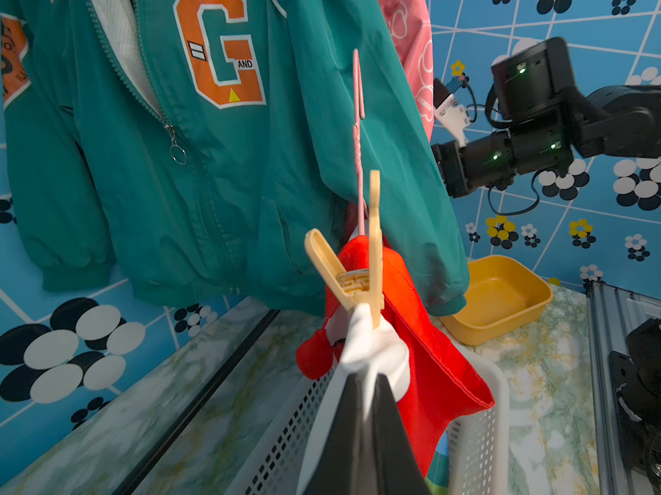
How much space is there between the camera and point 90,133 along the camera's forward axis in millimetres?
309

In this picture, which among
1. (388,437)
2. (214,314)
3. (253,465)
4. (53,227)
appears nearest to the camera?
(388,437)

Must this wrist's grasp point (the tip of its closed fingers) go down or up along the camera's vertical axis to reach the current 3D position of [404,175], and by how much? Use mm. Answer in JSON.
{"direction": "up", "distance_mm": 111}

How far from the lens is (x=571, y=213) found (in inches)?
23.69

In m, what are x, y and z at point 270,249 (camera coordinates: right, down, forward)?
(-0.075, 0.001, 0.376)

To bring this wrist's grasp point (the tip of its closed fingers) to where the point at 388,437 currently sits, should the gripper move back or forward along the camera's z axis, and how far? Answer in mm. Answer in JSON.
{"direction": "back", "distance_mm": 30}

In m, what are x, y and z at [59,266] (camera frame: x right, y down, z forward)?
(-0.378, 0.023, 0.442)

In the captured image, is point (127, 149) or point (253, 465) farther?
point (253, 465)

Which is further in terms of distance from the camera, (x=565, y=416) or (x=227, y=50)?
(x=565, y=416)

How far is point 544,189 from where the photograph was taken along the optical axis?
61.6 cm

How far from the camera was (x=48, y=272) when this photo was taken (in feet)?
1.477

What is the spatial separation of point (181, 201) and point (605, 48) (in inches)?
29.39

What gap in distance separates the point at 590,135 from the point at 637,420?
0.438 meters

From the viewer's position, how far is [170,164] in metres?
0.322

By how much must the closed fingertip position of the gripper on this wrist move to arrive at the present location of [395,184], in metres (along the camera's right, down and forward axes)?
(0.052, -0.102, 0.156)

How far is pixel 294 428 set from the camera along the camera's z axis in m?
0.399

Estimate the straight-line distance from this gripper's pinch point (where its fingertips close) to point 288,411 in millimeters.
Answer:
332

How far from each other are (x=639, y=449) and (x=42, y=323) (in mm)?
883

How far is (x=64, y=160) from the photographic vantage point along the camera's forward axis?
14.64 inches

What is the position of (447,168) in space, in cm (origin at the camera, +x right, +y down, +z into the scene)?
(14.3, -9.1, 31.9)

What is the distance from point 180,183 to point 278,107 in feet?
0.454

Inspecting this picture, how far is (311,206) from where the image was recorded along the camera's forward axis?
338 millimetres

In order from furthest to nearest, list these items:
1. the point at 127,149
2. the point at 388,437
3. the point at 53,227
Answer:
the point at 53,227 > the point at 127,149 > the point at 388,437

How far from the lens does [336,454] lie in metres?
0.064

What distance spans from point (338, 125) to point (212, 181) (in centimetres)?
16.3

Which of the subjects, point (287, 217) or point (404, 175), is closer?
point (404, 175)

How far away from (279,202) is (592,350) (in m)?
0.641
